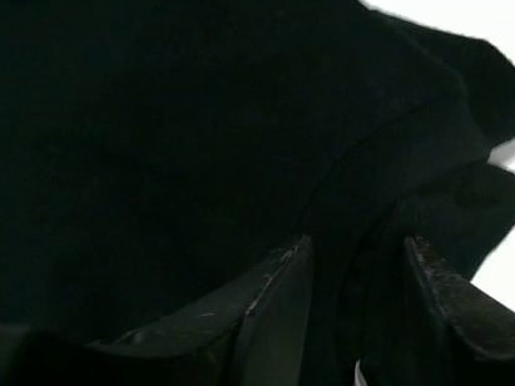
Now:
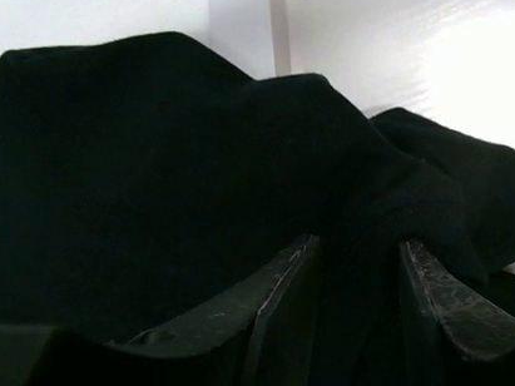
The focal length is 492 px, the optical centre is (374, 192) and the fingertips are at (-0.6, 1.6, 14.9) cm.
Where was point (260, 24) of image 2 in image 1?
out of view
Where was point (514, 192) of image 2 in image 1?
[491, 89]
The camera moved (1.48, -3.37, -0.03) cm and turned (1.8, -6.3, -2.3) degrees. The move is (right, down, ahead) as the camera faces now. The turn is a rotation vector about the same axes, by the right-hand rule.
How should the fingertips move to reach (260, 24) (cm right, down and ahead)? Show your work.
In image 1: out of view, so can't triangulate
Depth ≈ 21.5 cm
Right of the camera = (x - centre x) · depth / focal length = (260 - 374) · 21.5 / 492 = -5.0 cm
Down from the camera = (y - centre y) · depth / focal length = (24 - 192) · 21.5 / 492 = -7.3 cm
From the fingertips = (right, down, depth) - fingertips = (-5.0, -7.3, 21.5) - (-0.6, 1.6, 14.9) = (-4.4, -8.9, 6.6) cm
If I closed now, would that point be between the fingertips? no
